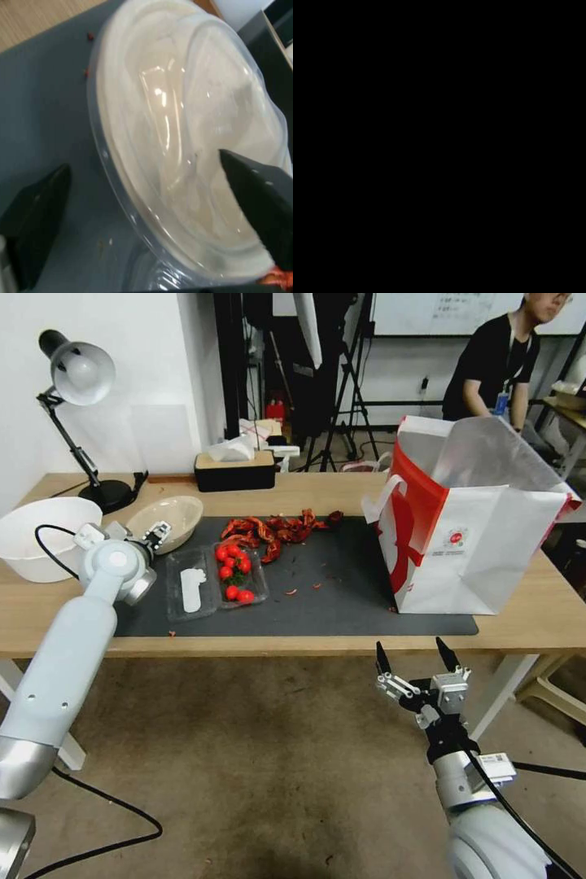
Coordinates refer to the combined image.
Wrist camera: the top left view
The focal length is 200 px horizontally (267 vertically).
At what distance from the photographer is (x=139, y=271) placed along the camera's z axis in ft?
0.441

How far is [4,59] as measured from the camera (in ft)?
0.400

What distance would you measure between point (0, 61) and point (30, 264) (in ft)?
0.343

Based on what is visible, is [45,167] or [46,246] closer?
[46,246]

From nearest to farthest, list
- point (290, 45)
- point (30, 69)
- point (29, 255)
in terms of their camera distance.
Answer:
1. point (29, 255)
2. point (30, 69)
3. point (290, 45)

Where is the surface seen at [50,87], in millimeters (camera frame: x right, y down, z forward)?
(-70, -32, 138)

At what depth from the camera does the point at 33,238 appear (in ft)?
0.237

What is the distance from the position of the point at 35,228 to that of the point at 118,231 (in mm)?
70

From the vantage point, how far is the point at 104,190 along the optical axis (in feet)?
0.460

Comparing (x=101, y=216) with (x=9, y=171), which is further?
(x=101, y=216)

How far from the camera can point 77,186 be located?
12.8 centimetres

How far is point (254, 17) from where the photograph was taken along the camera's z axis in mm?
354

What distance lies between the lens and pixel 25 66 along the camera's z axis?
13.0cm

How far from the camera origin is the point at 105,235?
0.131 m

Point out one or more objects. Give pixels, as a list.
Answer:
- bowl (185,134)

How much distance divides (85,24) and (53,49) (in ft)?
0.155

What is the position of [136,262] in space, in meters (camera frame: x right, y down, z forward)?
(-0.007, 0.060, 0.136)
